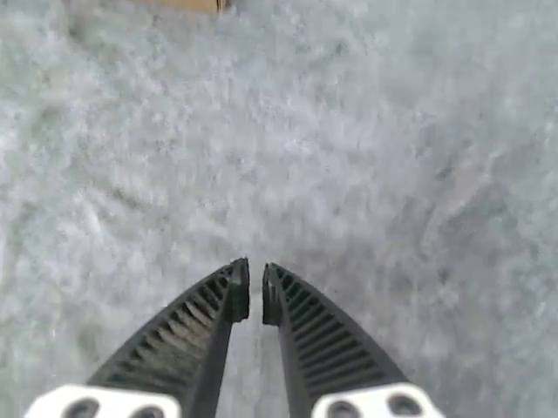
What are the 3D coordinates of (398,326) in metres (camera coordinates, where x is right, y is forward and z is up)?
(0.041, 0.146, -0.043)

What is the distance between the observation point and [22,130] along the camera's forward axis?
162 millimetres

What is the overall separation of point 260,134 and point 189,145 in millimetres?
30

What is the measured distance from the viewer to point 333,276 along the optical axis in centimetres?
15.0

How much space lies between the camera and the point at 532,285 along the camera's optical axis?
0.151 m

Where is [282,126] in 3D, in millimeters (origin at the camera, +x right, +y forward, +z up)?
(-2, 166, 35)

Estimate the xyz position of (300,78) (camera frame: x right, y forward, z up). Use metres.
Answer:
(0.006, 0.173, 0.058)

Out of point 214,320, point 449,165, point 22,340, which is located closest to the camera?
point 214,320

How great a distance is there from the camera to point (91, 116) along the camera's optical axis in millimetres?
165

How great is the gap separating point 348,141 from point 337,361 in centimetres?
10.1

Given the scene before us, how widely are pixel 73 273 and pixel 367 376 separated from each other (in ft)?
0.386

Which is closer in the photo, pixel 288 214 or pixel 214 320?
pixel 214 320

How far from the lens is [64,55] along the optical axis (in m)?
0.173

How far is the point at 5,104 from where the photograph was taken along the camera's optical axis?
0.542ft

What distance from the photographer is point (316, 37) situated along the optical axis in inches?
7.05

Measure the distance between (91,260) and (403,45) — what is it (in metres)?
0.160

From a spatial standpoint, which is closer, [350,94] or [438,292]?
[438,292]

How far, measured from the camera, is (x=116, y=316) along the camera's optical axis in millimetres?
145

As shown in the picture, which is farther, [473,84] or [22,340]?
[473,84]

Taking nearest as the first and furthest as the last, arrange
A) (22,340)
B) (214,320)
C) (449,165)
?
(214,320) → (22,340) → (449,165)

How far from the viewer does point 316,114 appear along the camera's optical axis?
0.552 ft

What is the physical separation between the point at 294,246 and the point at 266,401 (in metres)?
0.056

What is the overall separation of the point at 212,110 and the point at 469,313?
0.131 metres
